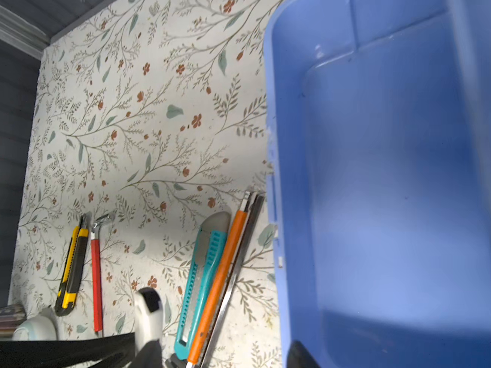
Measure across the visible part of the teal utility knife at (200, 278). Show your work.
True span ~ 15.7 cm
Edges: (180, 359), (218, 213)
Span in the image = sqrt((218 - 180)**2 + (359 - 213)**2) = 151 px
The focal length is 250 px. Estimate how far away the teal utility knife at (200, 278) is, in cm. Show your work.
Depth = focal length * true span / span in the image = 250 * 15.7 / 151 = 26.0 cm
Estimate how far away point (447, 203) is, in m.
0.174
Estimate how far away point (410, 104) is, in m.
0.191
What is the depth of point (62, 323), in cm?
43.2
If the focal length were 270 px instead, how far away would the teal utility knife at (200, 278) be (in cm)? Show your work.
Depth = focal length * true span / span in the image = 270 * 15.7 / 151 = 28.1 cm
